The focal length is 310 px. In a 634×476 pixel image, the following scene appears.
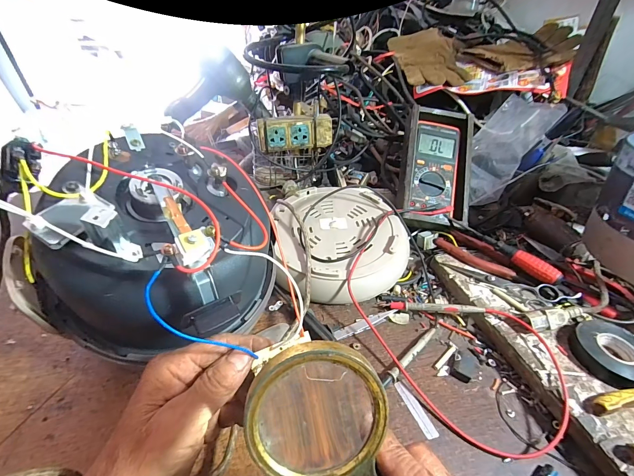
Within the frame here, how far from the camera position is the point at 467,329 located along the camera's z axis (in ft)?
1.27

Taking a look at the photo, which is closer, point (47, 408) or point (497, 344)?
point (47, 408)

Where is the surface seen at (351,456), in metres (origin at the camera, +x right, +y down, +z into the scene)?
(0.017, 0.107, 0.151)

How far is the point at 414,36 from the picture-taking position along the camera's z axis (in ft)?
2.57

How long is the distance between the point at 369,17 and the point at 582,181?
69.9 cm

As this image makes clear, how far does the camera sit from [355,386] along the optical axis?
0.494 feet

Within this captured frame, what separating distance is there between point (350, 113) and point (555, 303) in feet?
1.51

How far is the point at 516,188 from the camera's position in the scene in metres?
0.57

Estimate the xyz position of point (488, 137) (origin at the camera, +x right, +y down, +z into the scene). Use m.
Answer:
(0.320, -0.188, 0.570)

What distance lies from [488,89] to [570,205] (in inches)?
10.83

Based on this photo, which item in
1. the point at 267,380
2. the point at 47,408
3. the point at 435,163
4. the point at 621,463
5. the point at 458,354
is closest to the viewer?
the point at 267,380

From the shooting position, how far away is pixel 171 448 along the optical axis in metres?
0.17

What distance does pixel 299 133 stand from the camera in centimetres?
55.3

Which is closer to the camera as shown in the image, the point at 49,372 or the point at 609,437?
the point at 609,437

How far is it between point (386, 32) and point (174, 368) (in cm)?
99.9

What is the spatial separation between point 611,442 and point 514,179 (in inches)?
16.70

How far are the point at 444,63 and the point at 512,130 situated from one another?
0.828 ft

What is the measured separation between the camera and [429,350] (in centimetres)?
36.4

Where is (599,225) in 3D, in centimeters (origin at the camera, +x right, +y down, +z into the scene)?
(36.7, -1.6, 39.8)

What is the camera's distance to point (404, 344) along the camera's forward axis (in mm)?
367

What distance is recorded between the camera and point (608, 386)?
1.019ft

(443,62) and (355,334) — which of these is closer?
(355,334)

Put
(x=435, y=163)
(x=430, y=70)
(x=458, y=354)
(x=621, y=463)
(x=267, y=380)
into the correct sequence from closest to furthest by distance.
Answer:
(x=267, y=380) < (x=621, y=463) < (x=458, y=354) < (x=435, y=163) < (x=430, y=70)
